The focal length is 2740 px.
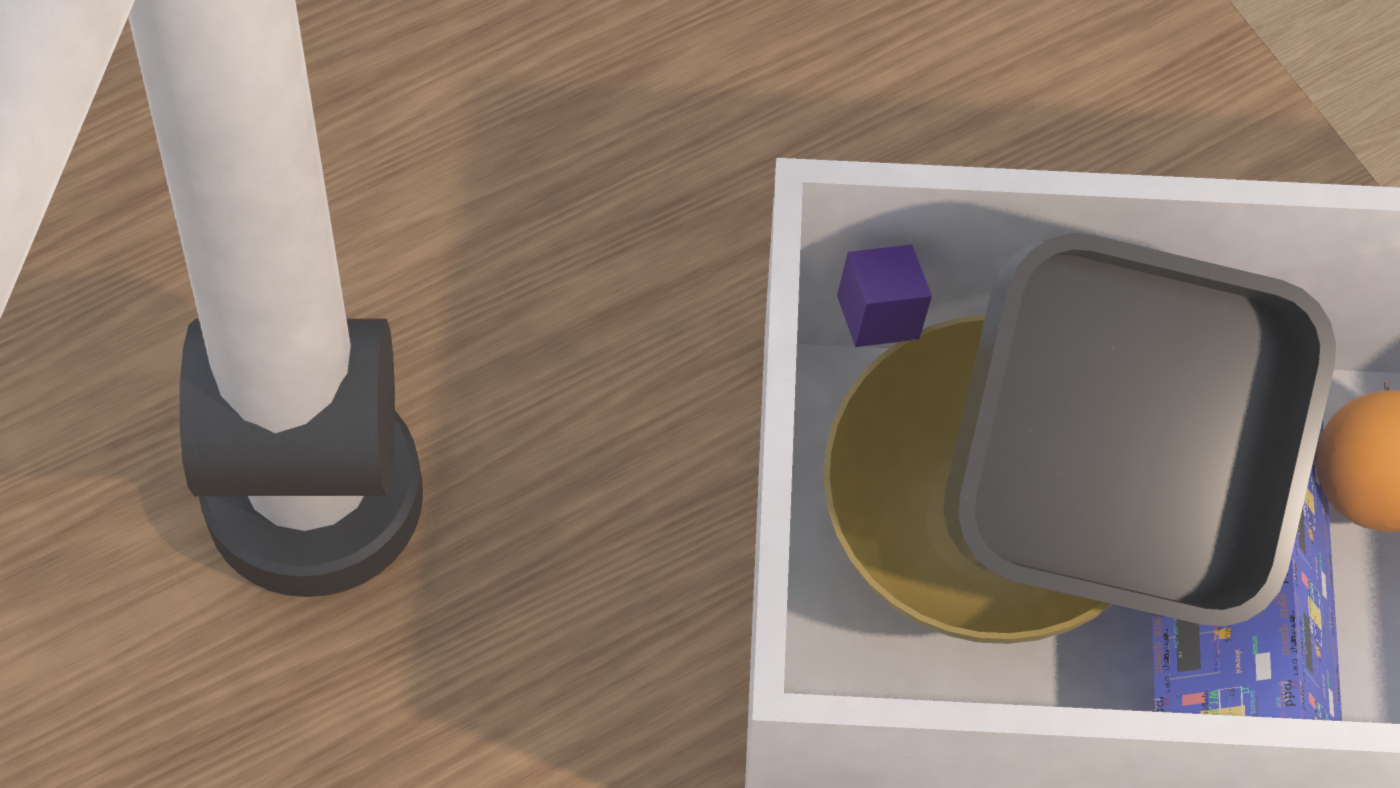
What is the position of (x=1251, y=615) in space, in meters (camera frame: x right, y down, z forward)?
(0.262, 0.105, 1.300)

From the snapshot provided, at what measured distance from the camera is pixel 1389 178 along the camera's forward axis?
8.099 ft

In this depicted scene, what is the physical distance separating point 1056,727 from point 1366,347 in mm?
368

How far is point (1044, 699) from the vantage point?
4.649 ft

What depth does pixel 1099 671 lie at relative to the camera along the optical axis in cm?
142.5

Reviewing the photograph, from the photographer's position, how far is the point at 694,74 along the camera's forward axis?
5.246ft

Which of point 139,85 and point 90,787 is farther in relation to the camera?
point 139,85

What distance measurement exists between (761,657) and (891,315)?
0.222m

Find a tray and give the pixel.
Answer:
(1140, 428)

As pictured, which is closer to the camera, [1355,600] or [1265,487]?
[1265,487]

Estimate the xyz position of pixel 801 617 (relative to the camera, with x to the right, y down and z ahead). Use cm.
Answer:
(5.3, 11.7, 143.7)

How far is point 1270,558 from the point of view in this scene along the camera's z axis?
4.290 feet

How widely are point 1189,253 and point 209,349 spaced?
0.499 metres

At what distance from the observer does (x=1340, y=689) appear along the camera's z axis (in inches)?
55.96

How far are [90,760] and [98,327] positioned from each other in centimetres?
25.4

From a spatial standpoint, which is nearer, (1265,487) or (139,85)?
(1265,487)

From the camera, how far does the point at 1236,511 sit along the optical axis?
1.344 metres

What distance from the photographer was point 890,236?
1407 mm
